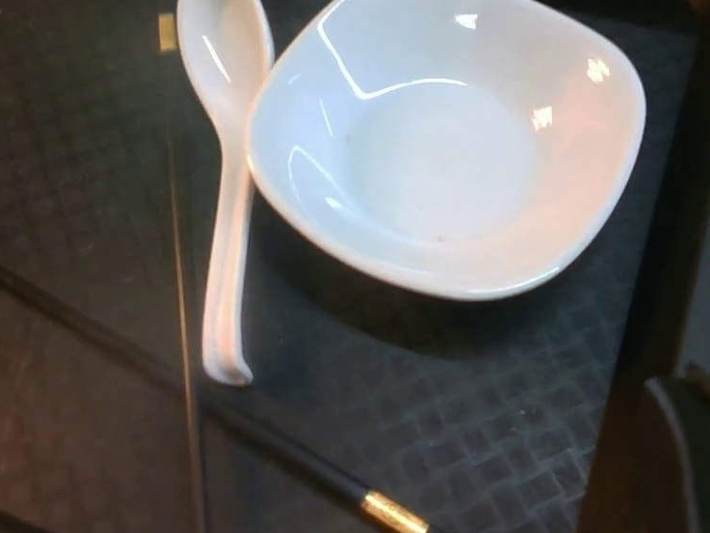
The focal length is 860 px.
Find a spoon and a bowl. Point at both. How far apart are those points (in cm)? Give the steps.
Spoon: pixel (227, 53), depth ~ 36.8 cm
Bowl: pixel (447, 123), depth ~ 36.5 cm
Offset across the image ~ 9.8 cm
Depth offset = 36.8 - 36.5 = 0.3 cm
Straight-line distance = sqrt(offset across the image**2 + depth offset**2) = sqrt(9.8**2 + 0.3**2) = 9.8 cm
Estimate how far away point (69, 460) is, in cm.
28.8
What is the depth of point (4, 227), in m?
0.332
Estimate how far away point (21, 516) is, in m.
0.278
